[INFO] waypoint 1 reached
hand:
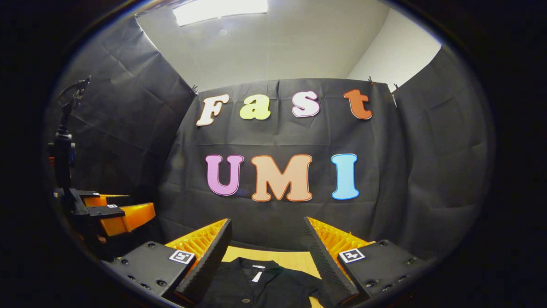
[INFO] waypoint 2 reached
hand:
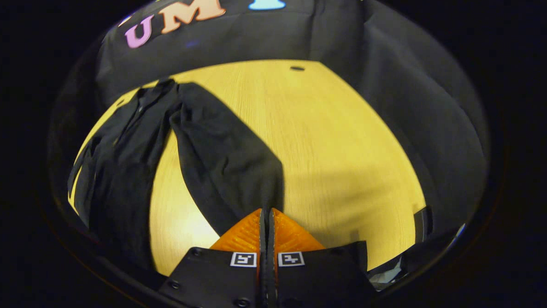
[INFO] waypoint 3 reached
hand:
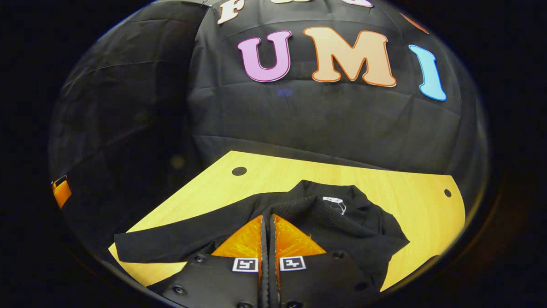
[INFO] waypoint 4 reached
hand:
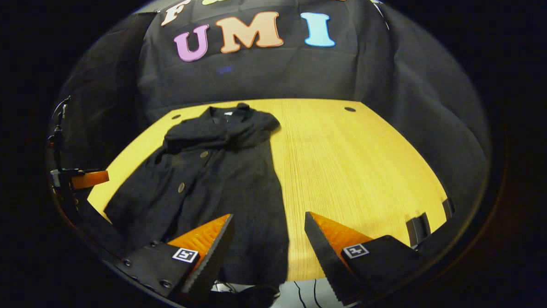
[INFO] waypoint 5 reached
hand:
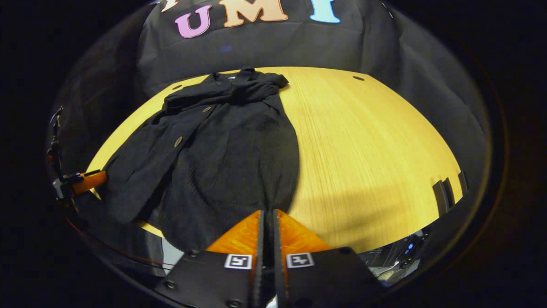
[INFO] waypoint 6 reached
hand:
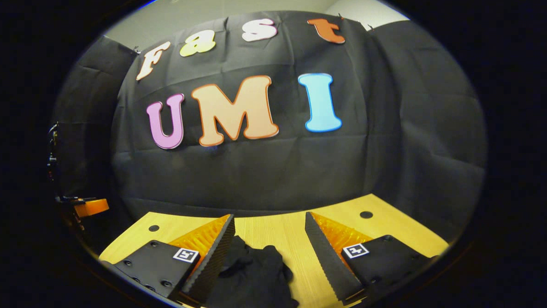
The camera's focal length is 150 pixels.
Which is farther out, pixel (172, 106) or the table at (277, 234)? Comparing the table at (277, 234) and pixel (172, 106), the more distant object is pixel (172, 106).
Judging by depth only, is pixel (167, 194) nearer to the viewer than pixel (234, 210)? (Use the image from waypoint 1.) no
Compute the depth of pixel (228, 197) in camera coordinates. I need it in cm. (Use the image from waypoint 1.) In camera coordinates, pixel (228, 197) has a depth of 93.6 cm.
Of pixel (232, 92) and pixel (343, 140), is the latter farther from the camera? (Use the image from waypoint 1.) no
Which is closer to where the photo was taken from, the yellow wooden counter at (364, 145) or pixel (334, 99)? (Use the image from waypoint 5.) Looking at the yellow wooden counter at (364, 145) and pixel (334, 99), what sits nearer the lens is the yellow wooden counter at (364, 145).
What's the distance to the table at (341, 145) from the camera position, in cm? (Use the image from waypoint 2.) The camera's distance to the table at (341, 145) comes out to 25.6 cm.
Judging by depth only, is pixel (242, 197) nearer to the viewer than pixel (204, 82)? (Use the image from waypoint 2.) yes
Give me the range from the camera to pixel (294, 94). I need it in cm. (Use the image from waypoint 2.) The camera's distance to pixel (294, 94) comes out to 35.8 cm.
